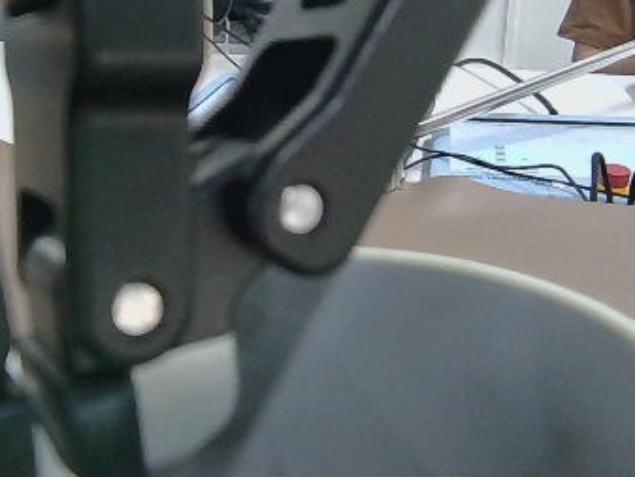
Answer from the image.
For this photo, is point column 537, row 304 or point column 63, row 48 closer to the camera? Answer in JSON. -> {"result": "point column 63, row 48"}
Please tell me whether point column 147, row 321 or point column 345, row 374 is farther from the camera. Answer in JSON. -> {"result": "point column 345, row 374"}
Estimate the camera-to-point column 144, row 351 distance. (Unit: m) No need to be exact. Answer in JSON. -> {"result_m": 0.09}
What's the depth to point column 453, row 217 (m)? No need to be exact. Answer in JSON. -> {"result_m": 0.64}
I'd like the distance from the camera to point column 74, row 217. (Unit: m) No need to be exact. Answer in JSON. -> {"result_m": 0.09}
